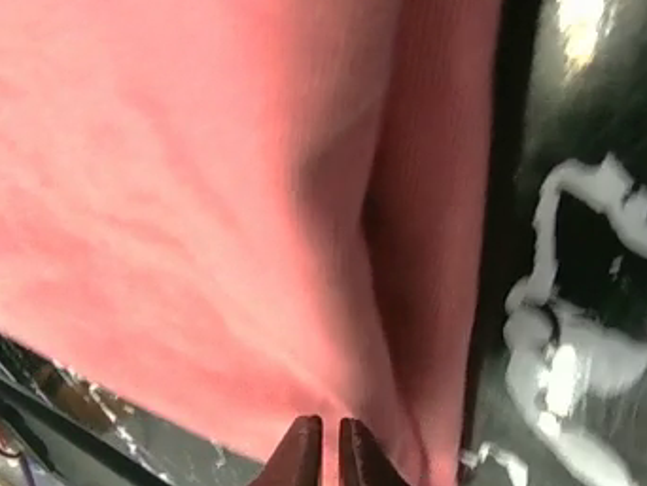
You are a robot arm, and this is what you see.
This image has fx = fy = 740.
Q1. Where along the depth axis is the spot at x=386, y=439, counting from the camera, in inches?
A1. The spot at x=386, y=439 lies at roughly 5.5 in from the camera.

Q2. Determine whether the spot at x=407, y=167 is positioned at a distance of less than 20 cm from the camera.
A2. yes

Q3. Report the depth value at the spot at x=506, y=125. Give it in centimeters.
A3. The camera is separated from the spot at x=506, y=125 by 9.2 cm.

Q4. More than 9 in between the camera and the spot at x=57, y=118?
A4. no

